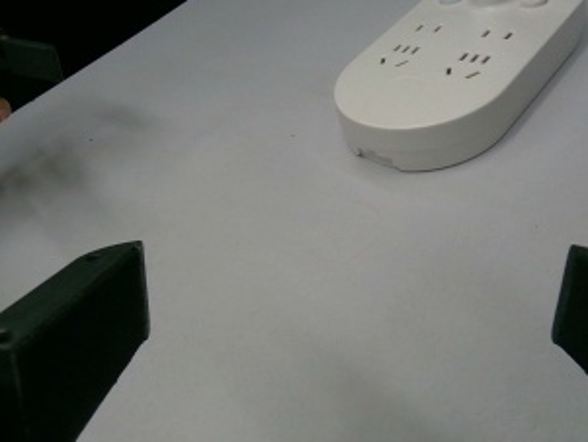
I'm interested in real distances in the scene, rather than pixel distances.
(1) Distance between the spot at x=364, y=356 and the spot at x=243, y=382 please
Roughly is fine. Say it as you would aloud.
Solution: two inches
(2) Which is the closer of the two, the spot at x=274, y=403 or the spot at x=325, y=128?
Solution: the spot at x=274, y=403
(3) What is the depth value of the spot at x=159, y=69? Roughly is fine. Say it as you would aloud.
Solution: eighteen inches
